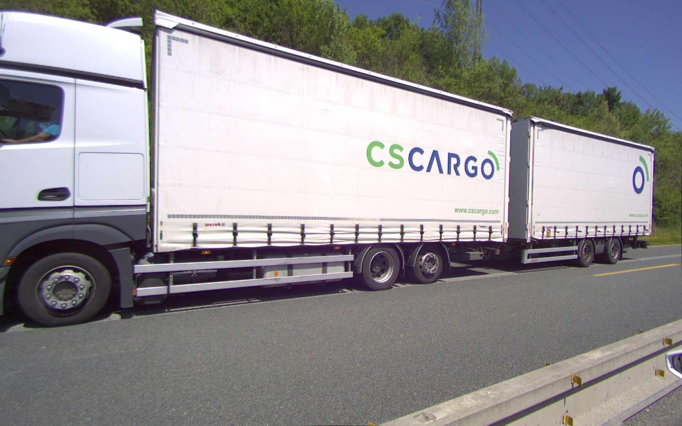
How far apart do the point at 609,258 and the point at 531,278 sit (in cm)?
645

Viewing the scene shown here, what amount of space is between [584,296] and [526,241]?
12.9 feet

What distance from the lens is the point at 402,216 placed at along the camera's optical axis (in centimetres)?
703

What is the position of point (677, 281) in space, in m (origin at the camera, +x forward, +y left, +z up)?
(8.12, -7.76, -1.48)

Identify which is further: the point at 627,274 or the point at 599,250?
the point at 599,250

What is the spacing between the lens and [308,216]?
597cm

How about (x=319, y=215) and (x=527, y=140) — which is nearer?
(x=319, y=215)

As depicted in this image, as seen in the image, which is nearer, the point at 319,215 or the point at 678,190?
the point at 319,215

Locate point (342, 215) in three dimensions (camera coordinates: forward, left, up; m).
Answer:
(6.31, 0.02, 0.00)

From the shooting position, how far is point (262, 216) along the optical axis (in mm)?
5551

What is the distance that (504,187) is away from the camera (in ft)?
28.5

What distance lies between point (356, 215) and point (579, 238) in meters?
9.01

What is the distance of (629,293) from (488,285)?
2602 millimetres

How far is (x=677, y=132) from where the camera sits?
49858 millimetres

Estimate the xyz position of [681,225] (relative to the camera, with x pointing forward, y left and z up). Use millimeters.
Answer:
(32150, -31097, -860)

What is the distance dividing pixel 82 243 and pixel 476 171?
7.47 m

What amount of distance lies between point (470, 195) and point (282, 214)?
15.0 ft

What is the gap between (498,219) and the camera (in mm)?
8663

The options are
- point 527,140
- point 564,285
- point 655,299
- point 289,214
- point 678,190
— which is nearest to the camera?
point 289,214

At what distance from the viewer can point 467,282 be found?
7.57 metres

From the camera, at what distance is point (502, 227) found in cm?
870

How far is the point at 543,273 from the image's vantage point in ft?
29.6

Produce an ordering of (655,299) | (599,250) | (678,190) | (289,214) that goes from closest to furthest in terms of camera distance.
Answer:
1. (289,214)
2. (655,299)
3. (599,250)
4. (678,190)
